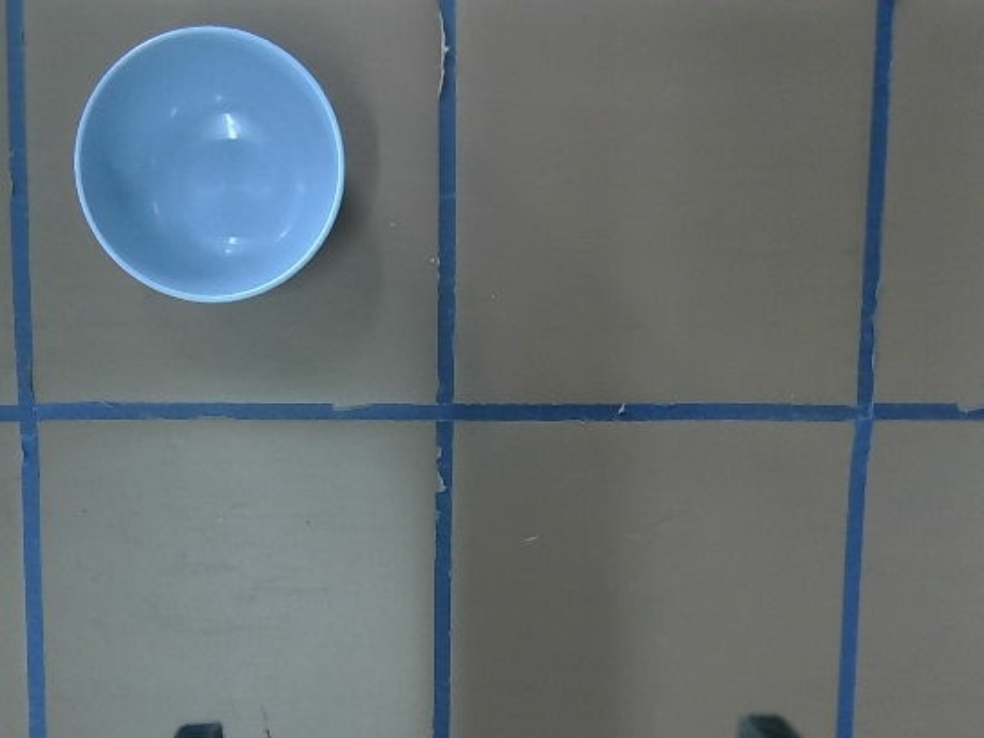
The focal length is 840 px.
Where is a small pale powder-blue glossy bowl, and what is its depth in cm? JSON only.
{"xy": [210, 152], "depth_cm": 46.3}
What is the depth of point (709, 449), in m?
0.487
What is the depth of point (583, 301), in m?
0.479
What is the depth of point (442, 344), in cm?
48.2
